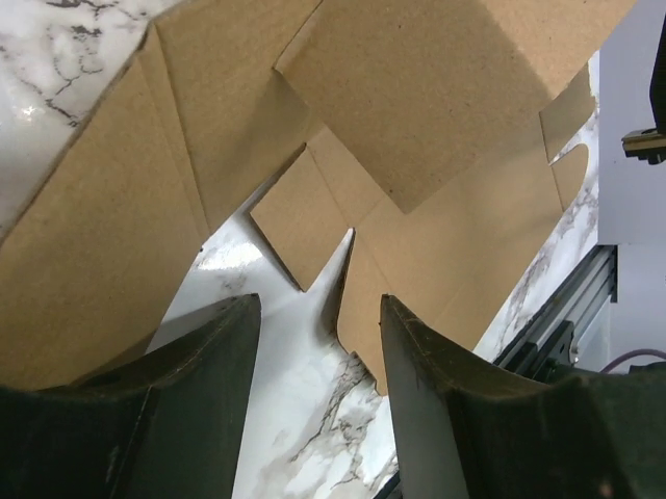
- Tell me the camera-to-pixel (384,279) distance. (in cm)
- Approximately 20.7 centimetres.
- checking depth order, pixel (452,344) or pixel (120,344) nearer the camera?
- Pixel (452,344).
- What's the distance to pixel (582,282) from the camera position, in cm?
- Approximately 50.4 centimetres.
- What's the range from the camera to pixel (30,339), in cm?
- Approximately 10.2 centimetres.
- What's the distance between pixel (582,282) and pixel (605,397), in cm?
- Approximately 55.2 centimetres.
